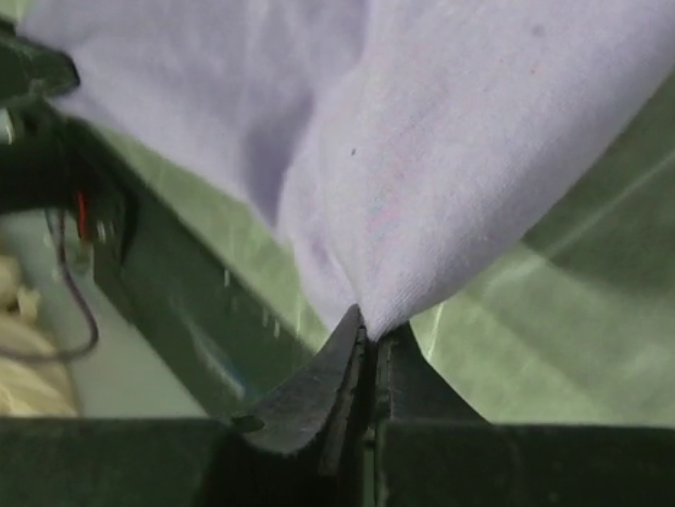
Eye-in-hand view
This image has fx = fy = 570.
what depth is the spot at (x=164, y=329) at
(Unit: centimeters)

44.0cm

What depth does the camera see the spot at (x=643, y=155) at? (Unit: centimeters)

17.6cm

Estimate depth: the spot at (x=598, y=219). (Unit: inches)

7.5in

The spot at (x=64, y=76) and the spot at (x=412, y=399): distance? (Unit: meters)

0.229m

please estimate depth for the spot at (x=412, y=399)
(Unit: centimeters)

8.4cm

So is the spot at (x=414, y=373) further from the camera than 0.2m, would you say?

no

